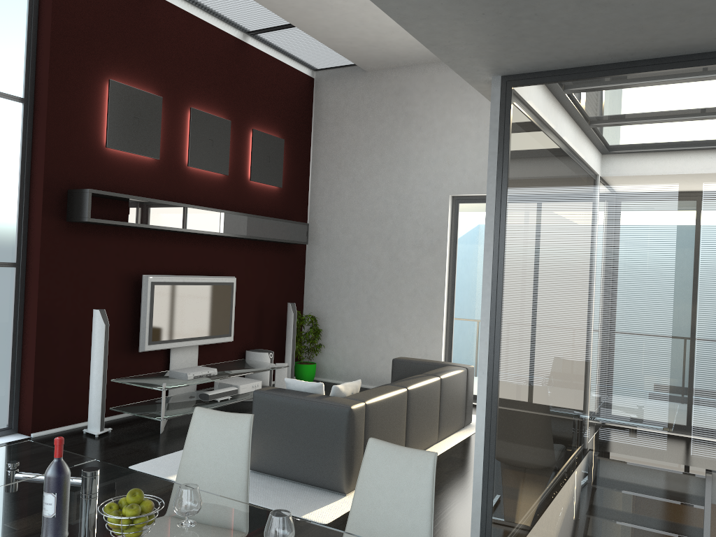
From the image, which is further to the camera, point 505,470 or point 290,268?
point 290,268

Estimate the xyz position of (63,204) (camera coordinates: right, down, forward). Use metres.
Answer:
(-2.76, -0.60, 5.81)

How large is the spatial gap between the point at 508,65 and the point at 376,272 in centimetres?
577

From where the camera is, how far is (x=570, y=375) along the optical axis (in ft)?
9.96

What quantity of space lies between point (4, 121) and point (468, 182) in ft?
17.3

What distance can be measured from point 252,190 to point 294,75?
1.94 meters

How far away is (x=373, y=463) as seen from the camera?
2.49 metres

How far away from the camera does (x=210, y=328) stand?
7.31m

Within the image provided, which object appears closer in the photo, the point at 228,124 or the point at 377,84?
the point at 228,124

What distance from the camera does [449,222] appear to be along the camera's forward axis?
8.23 metres

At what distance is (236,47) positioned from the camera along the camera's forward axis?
7.80 metres

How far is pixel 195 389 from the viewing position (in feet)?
24.0

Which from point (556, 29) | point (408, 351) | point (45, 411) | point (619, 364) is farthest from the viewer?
point (408, 351)

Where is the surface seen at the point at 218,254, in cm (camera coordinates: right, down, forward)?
(-172, -17, 767)

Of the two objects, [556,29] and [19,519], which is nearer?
[19,519]

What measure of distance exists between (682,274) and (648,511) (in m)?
1.10

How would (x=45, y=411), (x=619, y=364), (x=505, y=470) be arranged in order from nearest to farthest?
(x=619, y=364)
(x=505, y=470)
(x=45, y=411)

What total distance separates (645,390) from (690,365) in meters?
0.22

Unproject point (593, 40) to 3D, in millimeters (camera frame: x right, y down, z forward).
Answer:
(1031, -994, 2709)

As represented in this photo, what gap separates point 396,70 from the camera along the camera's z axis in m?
8.65

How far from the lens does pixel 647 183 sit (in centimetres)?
289

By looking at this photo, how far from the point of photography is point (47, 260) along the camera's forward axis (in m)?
5.69

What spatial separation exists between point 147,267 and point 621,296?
5.17 m
